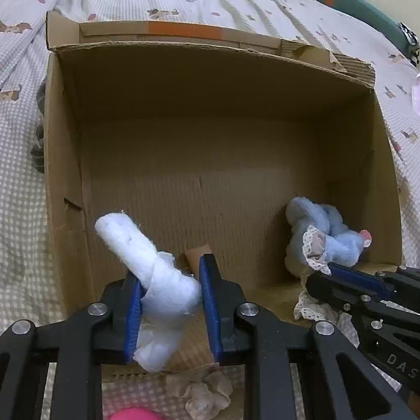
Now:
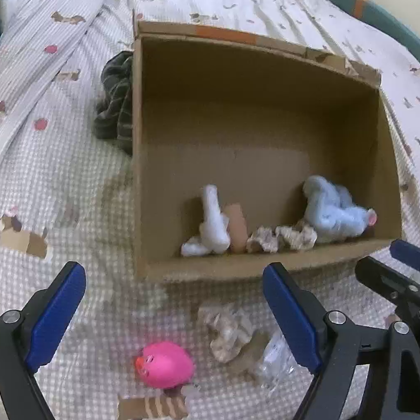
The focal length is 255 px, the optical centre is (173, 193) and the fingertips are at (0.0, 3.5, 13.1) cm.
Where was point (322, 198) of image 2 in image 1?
[310, 225]
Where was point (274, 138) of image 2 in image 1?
[248, 155]
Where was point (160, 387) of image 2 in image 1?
out of view
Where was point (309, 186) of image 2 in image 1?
[293, 212]
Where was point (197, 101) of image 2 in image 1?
[147, 117]
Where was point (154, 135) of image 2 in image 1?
[95, 166]
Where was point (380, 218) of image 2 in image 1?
[376, 239]
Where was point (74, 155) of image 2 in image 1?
[13, 195]
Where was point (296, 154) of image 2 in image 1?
[276, 173]
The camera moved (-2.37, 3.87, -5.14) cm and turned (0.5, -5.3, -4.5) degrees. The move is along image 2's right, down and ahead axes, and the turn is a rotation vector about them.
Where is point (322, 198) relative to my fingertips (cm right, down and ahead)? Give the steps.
In image 1: (310, 225)
Lens distortion: too large to triangulate
Depth ~ 24.3 cm
Right of the camera ~ 16.2 cm
Down from the camera ~ 0.4 cm
From the fingertips = (right, down, depth) - fingertips = (16.2, 0.4, 24.3) - (0.0, 3.5, 13.1) = (16.2, -3.1, 11.2) cm
Between the fingers? no
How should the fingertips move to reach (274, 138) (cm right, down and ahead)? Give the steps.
In image 1: (248, 155)
Lens distortion: too large to triangulate
Depth ~ 29.4 cm
Right of the camera ~ 12.5 cm
Down from the camera ~ -6.9 cm
From the fingertips = (right, down, depth) - fingertips = (12.5, -6.9, 29.4) - (0.0, 3.5, 13.1) = (12.5, -10.4, 16.3) cm
Between the fingers? no
